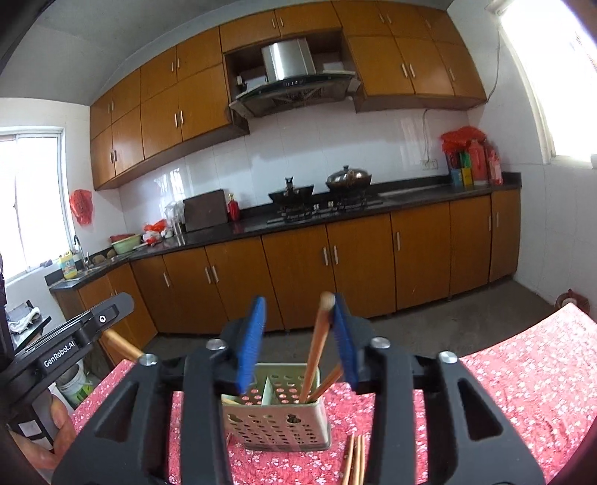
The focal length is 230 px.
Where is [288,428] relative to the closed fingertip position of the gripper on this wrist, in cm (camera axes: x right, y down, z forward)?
(-1.3, 18.2, 7.6)

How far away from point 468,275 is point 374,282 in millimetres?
725

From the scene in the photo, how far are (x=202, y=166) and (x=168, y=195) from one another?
17.68 inches

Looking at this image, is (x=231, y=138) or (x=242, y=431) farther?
(x=231, y=138)

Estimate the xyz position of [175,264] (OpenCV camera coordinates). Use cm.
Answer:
(-83.9, 14.9, 142.3)

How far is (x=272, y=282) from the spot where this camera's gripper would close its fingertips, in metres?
1.298

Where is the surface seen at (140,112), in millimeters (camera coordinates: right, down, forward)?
(-1316, -1089, 1355)

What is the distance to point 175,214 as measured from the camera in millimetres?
1819

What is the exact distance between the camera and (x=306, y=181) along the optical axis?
5.824 ft

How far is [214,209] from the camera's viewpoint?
183.0cm

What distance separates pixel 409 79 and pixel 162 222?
238.3 centimetres

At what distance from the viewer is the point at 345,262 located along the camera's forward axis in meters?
1.327

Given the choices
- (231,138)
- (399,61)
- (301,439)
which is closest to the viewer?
(301,439)

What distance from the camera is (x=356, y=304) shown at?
1397mm

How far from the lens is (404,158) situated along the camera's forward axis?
1655 mm

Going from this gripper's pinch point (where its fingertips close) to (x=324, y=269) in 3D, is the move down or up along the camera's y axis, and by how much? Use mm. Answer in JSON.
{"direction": "down", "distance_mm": 124}

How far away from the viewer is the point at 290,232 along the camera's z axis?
4.300 feet

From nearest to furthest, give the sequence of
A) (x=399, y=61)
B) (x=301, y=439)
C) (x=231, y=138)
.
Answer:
(x=301, y=439) → (x=399, y=61) → (x=231, y=138)

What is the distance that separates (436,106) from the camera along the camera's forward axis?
143.6 centimetres

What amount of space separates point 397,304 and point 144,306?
1.934 m

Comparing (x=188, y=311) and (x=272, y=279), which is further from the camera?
(x=188, y=311)

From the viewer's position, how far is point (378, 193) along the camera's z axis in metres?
1.734

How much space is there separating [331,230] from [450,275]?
2.899 ft

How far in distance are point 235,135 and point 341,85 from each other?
916 millimetres

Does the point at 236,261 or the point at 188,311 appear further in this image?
the point at 188,311

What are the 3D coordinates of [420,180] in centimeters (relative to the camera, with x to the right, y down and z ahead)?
(100.8, -51.1, 166.7)

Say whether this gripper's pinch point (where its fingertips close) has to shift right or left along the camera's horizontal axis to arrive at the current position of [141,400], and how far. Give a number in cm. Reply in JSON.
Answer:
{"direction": "left", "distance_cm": 4.9}
